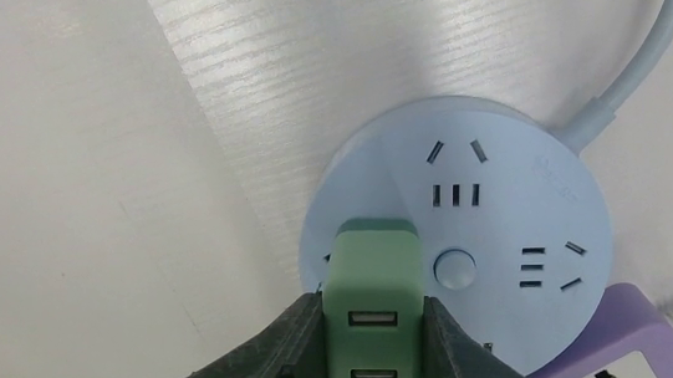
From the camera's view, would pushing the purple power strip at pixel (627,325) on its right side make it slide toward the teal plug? yes
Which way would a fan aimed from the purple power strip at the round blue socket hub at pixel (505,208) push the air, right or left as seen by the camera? left
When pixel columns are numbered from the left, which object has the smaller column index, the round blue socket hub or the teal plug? the teal plug
